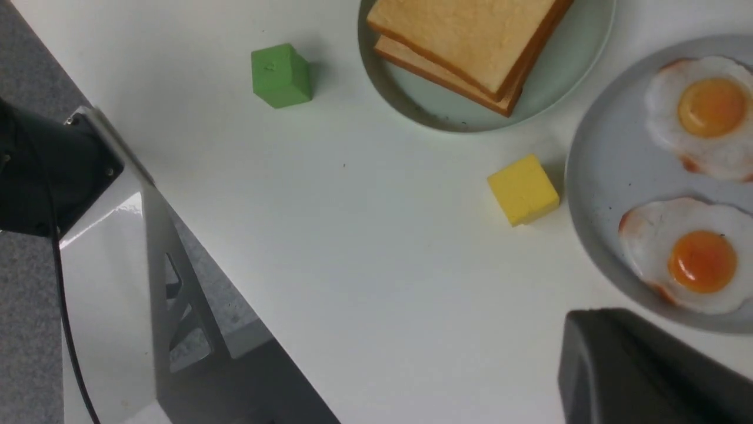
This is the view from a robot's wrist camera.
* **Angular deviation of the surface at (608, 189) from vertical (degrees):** 87 degrees
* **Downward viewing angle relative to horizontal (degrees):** 69 degrees
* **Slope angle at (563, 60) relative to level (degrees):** 4 degrees
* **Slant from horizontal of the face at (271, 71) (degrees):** 1 degree
